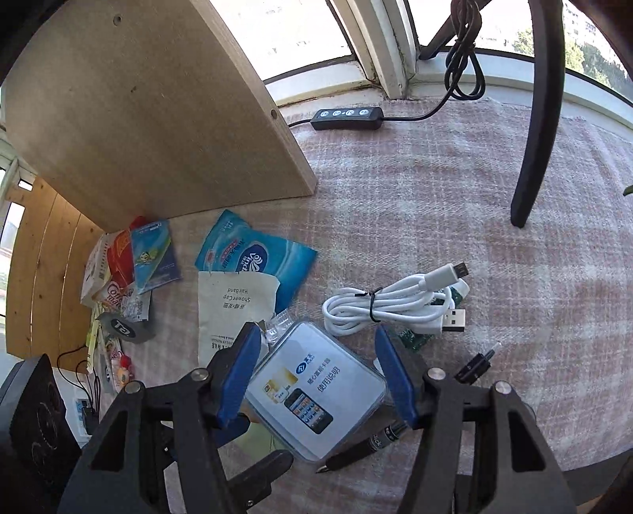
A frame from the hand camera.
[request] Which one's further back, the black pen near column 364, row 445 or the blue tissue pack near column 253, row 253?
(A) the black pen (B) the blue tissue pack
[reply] (B) the blue tissue pack
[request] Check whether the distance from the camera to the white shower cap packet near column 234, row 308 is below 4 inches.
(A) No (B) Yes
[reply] (A) No
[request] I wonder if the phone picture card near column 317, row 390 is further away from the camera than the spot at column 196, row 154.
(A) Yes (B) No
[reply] (B) No
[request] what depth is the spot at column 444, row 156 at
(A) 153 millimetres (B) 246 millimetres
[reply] (A) 153 millimetres
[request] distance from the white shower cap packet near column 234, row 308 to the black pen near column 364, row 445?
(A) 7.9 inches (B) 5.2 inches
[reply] (B) 5.2 inches
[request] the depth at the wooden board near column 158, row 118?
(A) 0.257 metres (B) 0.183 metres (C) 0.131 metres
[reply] (C) 0.131 metres
